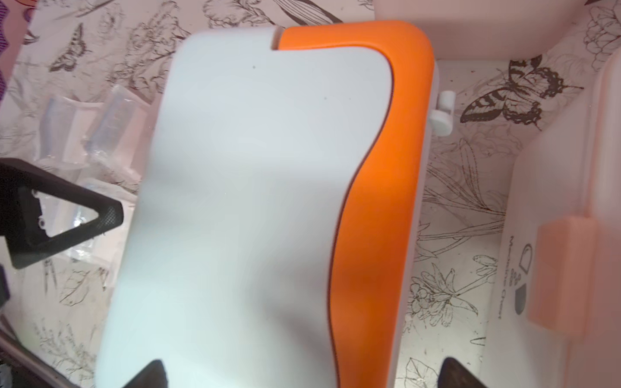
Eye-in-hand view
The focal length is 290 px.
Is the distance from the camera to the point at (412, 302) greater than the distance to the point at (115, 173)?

nope

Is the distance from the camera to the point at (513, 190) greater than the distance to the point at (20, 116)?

nope

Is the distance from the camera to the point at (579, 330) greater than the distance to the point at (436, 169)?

nope

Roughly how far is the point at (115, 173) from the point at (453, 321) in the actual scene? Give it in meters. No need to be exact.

about 0.43 m

